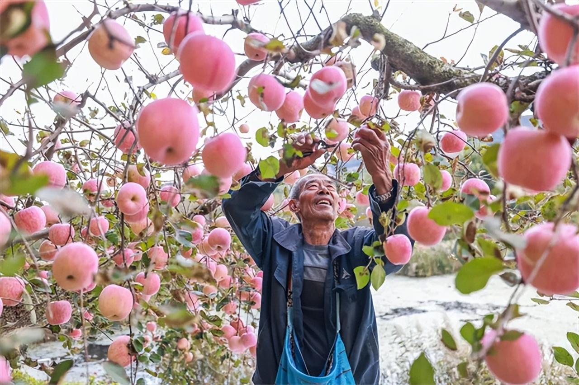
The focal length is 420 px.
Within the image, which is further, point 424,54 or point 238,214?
point 238,214

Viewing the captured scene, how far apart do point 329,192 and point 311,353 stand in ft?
1.50

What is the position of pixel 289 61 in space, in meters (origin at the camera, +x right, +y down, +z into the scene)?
(0.00, -0.22, 0.71)

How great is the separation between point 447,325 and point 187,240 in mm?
2876

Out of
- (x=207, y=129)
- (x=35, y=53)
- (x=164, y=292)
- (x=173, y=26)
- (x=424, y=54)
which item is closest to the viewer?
(x=35, y=53)

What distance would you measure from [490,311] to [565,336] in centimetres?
47

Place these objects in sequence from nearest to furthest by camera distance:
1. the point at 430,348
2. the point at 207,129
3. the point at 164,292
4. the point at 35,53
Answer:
the point at 35,53 → the point at 207,129 → the point at 164,292 → the point at 430,348

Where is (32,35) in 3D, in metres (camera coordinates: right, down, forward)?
(-0.19, -0.12, 0.32)

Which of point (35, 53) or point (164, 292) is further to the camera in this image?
point (164, 292)

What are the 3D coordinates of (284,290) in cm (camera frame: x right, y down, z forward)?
(-1, 27, 116)

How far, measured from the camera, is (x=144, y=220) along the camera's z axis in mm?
804

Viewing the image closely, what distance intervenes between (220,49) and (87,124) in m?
0.40

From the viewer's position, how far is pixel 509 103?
37 centimetres

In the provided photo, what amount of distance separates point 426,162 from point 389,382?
2.88 metres

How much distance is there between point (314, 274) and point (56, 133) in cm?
76

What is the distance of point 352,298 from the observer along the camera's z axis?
3.72 feet

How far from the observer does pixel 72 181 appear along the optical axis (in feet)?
4.29

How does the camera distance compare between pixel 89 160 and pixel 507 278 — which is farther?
pixel 89 160

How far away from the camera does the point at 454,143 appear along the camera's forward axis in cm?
82

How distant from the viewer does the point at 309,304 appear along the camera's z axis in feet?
3.84

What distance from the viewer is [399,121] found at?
1.08m

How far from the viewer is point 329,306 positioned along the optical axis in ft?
3.71

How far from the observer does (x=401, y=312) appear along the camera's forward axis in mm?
3490
